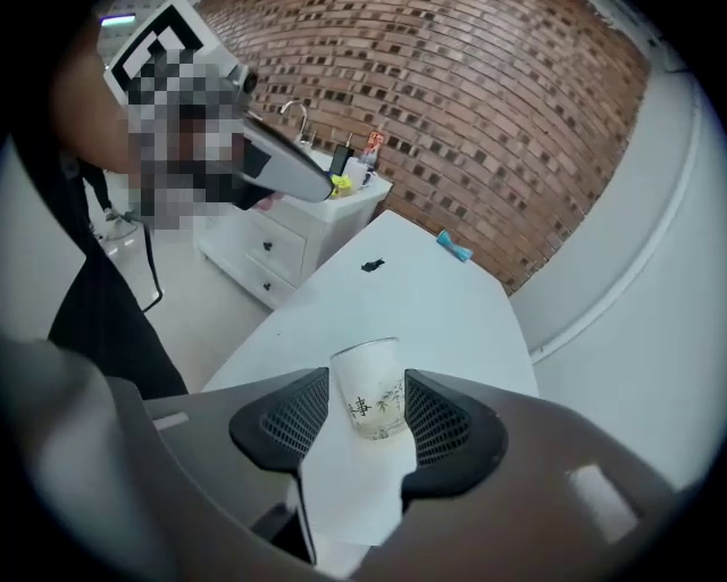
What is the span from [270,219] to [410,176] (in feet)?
1.986

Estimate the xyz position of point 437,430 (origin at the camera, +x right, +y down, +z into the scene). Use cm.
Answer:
(3.6, 7.2, 6.7)

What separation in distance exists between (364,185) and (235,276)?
76.7cm

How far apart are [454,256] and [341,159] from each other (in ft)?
2.014

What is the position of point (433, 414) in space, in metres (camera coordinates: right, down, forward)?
(0.035, 0.066, 0.072)

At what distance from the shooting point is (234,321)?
2.376 feet

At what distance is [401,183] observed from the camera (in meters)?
0.707

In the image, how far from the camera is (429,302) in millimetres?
338

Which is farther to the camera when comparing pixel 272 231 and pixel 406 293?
pixel 272 231

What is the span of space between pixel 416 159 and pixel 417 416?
0.844 m

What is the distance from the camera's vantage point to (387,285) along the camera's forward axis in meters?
0.322

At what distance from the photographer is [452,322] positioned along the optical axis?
12.79 inches

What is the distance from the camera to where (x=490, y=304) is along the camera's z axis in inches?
17.99

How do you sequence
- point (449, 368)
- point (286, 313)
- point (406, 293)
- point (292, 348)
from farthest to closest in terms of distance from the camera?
point (406, 293) → point (449, 368) → point (286, 313) → point (292, 348)

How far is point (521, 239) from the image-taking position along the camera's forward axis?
61.9cm

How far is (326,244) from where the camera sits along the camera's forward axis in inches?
19.49

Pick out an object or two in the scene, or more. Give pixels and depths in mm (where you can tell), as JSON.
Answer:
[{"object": "small white paper cup", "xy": [369, 387]}, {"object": "white table", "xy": [420, 297], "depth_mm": 338}]

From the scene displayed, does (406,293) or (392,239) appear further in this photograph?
(392,239)
